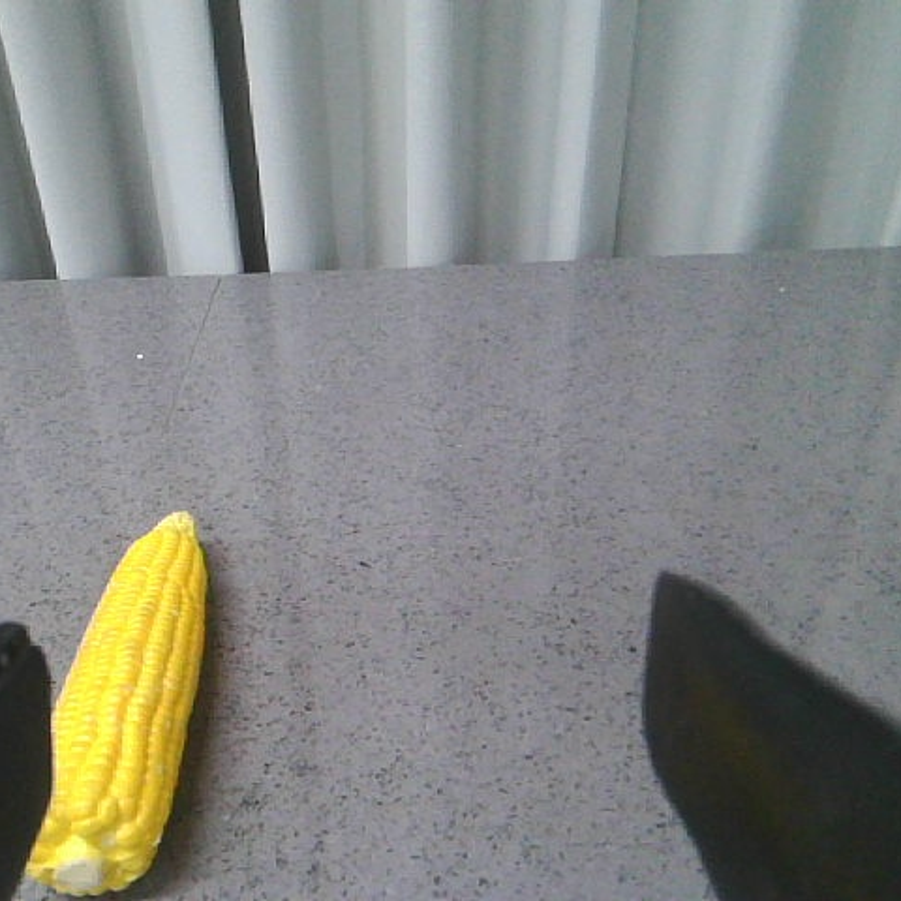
What is the forward (approach-axis) distance from the jaw tips to the corn @ (132, 701), in cm? No need to be exact. Spell it out. -> seventeen centimetres
In the gripper's camera frame: up or down to point at the corn @ (132, 701)? -> down
Could you tell me how far to the left or right the corn @ (132, 701) is from the fingers, in cm? No need to be exact. Spell it out. -> left seven centimetres
